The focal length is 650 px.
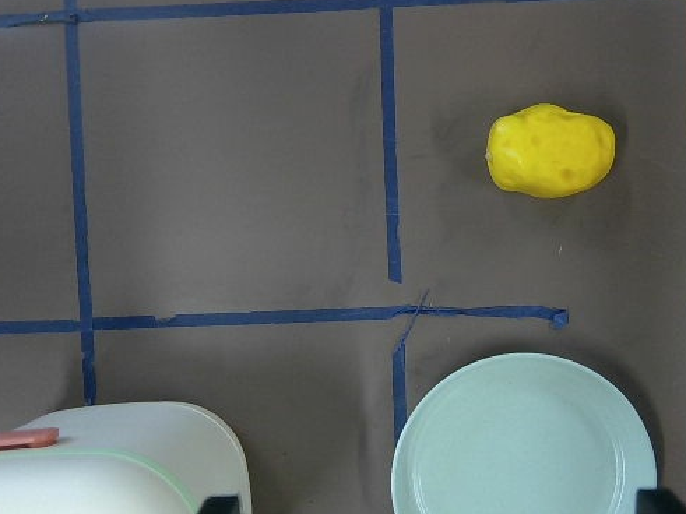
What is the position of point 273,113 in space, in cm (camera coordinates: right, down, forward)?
(-5.3, -11.1, 50.6)

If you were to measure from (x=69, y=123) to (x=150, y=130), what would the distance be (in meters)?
0.064

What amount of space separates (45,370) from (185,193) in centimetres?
18.2

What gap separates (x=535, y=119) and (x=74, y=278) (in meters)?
0.372

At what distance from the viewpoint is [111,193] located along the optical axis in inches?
20.48

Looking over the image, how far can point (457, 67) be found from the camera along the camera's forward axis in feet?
1.613

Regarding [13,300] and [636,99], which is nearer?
[636,99]

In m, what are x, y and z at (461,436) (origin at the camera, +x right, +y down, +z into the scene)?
(0.092, 0.139, 0.493)

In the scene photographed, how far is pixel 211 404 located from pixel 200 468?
0.111 metres

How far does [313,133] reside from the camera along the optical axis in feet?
1.652

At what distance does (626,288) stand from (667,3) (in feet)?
0.717

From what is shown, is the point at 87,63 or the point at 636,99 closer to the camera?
the point at 636,99

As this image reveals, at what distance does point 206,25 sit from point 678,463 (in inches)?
19.74

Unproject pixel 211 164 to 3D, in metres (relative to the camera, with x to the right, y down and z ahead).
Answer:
(-0.101, -0.072, 0.512)

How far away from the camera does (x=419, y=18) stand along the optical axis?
0.493 m

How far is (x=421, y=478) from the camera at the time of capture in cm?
49.2

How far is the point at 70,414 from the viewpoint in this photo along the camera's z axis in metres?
0.474

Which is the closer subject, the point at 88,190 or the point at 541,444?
the point at 541,444

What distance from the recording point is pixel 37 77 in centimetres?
52.1

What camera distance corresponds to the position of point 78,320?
0.527 meters

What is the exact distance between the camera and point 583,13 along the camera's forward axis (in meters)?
0.481
